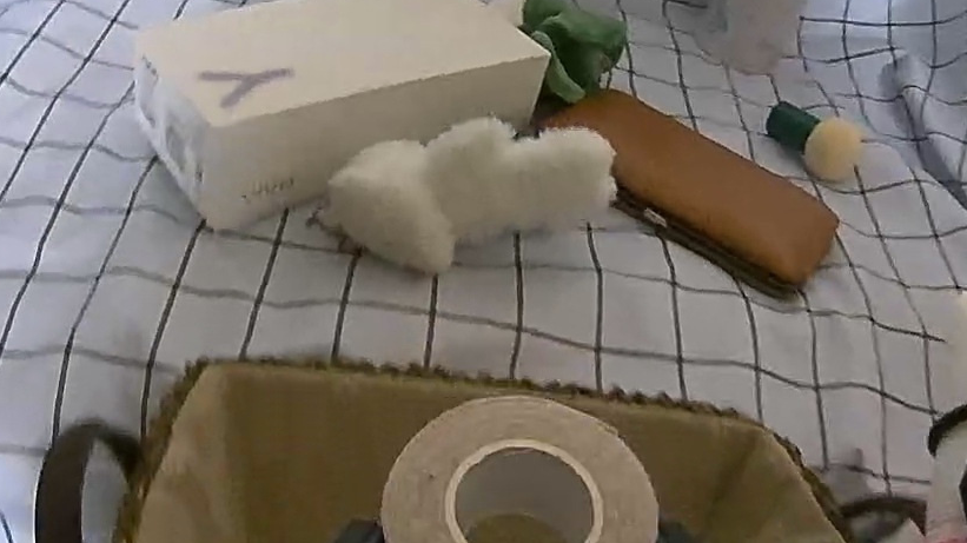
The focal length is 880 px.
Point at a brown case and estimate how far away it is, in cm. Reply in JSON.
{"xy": [681, 183], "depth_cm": 41.8}
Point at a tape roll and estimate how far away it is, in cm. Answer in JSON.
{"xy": [517, 507], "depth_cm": 13.9}
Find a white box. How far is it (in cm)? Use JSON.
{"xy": [256, 103], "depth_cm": 33.2}
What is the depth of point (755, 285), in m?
0.401
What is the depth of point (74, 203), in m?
0.346
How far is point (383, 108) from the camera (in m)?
0.369
